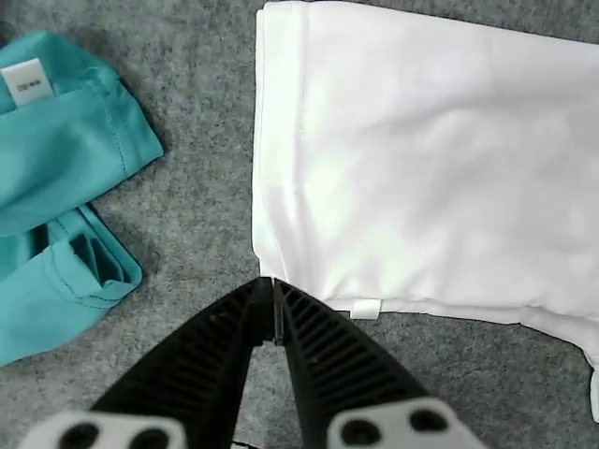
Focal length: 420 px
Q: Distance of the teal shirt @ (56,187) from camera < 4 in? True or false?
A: False.
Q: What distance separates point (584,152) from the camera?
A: 8.1 in.
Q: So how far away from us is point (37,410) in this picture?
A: 9.5 in.
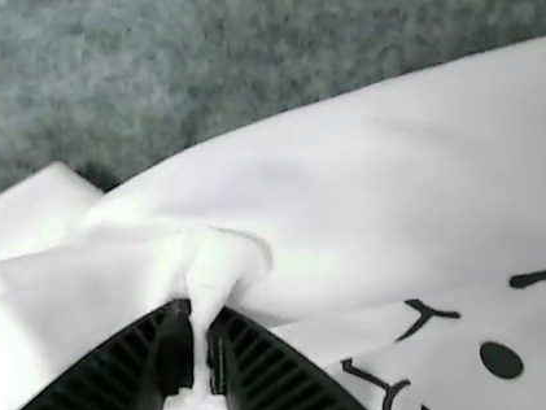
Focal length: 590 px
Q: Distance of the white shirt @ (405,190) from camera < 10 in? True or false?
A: True.
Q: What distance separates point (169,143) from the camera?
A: 4.9 in.
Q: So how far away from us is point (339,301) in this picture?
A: 5.2 in.
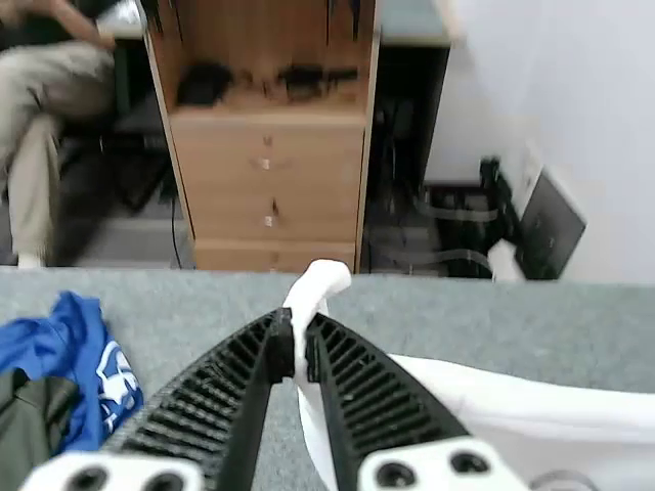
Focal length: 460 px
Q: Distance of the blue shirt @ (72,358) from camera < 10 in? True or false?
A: False.
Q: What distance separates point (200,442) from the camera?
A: 3.2 in.
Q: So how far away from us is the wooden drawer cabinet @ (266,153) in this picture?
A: 46.8 in.
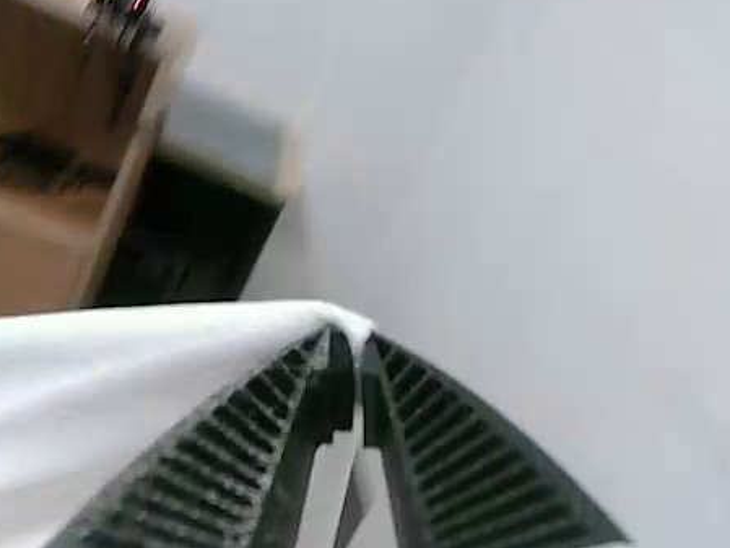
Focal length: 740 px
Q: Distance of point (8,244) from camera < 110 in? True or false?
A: True.
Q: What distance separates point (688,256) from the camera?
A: 23.5 in.
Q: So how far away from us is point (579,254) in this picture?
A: 29.7 in.
